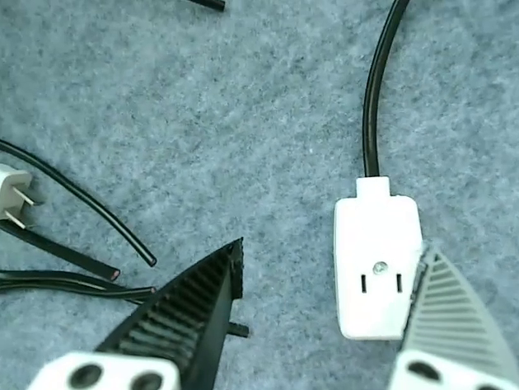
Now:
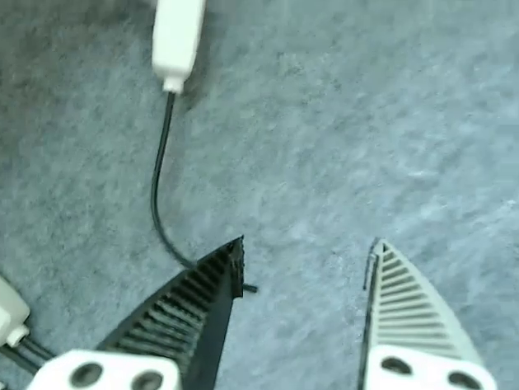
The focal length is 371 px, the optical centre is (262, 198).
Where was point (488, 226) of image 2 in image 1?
out of view
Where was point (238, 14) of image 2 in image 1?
out of view
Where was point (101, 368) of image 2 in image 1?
on the gripper
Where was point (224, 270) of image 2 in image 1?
on the gripper
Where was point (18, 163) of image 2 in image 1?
out of view
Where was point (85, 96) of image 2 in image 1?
out of view
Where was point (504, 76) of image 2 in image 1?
out of view
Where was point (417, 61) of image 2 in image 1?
out of view
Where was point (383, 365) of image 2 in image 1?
on the gripper
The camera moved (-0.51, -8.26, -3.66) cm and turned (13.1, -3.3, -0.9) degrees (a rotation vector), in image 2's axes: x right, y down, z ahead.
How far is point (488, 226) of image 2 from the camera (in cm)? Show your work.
In image 1: out of view, so can't triangulate
Estimated depth ≈ 16.8 cm
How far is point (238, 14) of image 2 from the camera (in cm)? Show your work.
In image 1: out of view, so can't triangulate
Estimated depth ≈ 19.8 cm
